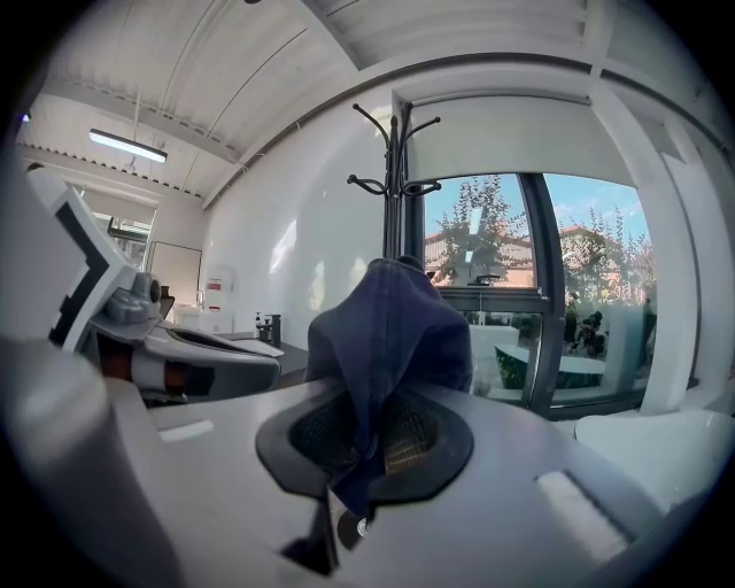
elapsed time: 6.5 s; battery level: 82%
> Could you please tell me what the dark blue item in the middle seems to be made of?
Fabric
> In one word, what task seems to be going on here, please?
Hanging
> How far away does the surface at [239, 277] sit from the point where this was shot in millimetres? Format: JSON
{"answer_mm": 1394}
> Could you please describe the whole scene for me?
A wide, round fisheye view shows a bright indoor room with white walls and a corrugated ceiling. Dark fabric hangs in front of the camera near a black stand with curved hooks, and a grey machine-like object sits to the left. Large windows on the right look out onto greenery, a building and a blue sky.
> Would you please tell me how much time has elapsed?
6.5 s
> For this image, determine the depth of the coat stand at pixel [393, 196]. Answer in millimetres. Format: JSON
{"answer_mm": 444}
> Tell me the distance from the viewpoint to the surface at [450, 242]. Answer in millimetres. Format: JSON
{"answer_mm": 888}
